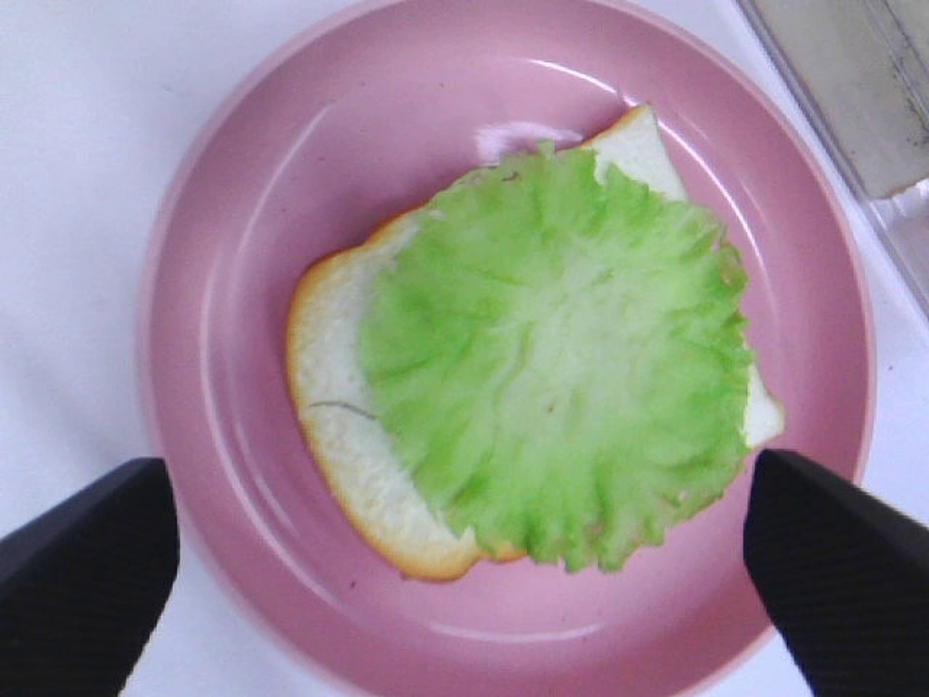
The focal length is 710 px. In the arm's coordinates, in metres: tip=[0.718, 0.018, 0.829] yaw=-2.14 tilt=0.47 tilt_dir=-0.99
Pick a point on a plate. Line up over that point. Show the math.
Plate: pixel (398, 95)
Spot straight below the gripper: (401, 450)
Gap right in the picture ≈ -0.001 m
Gap up in the picture ≈ 0.102 m
Picture right, in the arm's axes = (cos(yaw), sin(yaw)) = (cos(-2.14), sin(-2.14)) = (-0.539, -0.842)
Picture up, in the arm's axes = (-sin(yaw), cos(yaw)) = (0.842, -0.539)
Move = gap right × picture right + gap up × picture up = -0.001 × (-0.539, -0.842) + 0.102 × (0.842, -0.539) = (0.086, -0.054) m
Goal = tip + move = (0.718, 0.018) + (0.086, -0.054) = (0.804, -0.036) m
Length of the move = √(0.086² + (-0.054)²) = 0.102 m
Lined up already (within 0.02 m)? 0.102 ≥ 0.02, so no
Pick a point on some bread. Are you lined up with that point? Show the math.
Bread: pixel (375, 492)
Spot straight below the gripper: (401, 450)
Gap right in the picture ≈ -0.006 m
Gap up in the picture ≈ -0.011 m
Picture right, in the arm's axes = (cos(yaw), sin(yaw)) = (cos(-2.14), sin(-2.14)) = (-0.539, -0.842)
Picture up, in the arm's axes = (-sin(yaw), cos(yaw)) = (0.842, -0.539)
Move = gap right × picture right + gap up × picture up = -0.006 × (-0.539, -0.842) + (-0.011) × (0.842, -0.539) = (-0.006, 0.011) m
Goal = tip + move = (0.718, 0.018) + (-0.006, 0.011) = (0.712, 0.029) m
Length of the move = √((-0.006)² + 0.011²) = 0.013 m
Lined up (within 0.02 m)? 0.013 < 0.02, so yes
